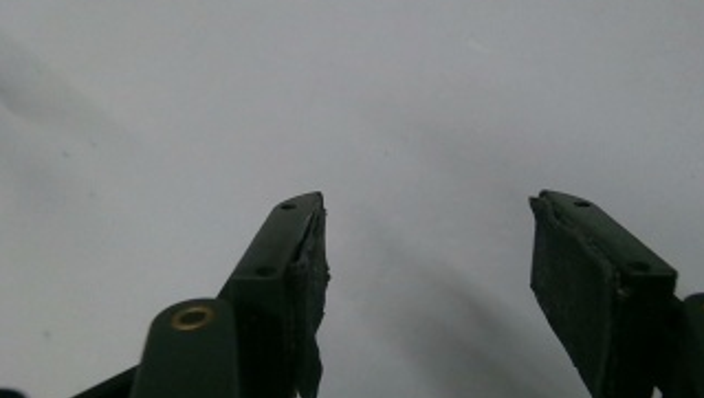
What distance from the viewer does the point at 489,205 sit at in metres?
0.14

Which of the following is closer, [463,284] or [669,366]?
[669,366]

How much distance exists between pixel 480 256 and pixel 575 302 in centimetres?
5.6

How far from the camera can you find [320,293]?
0.09 m

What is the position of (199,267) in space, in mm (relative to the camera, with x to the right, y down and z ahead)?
(-45, 20, 146)

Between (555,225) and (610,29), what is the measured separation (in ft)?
0.38

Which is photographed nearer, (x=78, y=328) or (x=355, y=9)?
(x=78, y=328)

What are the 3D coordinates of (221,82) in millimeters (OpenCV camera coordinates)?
(-47, -42, 178)

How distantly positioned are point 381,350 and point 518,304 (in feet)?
0.13

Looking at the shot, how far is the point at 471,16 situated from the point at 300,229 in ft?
0.42

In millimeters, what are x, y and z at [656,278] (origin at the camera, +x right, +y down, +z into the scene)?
(42, 11, 63)

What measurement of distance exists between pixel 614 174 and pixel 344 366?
96 mm

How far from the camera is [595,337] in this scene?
71 millimetres

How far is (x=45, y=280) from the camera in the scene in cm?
15.3

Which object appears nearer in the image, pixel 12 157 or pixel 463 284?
pixel 463 284

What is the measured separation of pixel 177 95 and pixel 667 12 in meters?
0.18

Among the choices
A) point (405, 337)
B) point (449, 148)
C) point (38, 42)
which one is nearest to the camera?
point (405, 337)

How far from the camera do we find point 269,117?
6.58 inches

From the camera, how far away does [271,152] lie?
0.527ft

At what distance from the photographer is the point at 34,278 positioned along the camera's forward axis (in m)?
0.15

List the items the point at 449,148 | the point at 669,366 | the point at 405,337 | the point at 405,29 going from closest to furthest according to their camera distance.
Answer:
the point at 669,366, the point at 405,337, the point at 449,148, the point at 405,29

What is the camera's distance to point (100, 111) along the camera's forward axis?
18.1 cm

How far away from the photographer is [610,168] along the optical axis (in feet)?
0.46
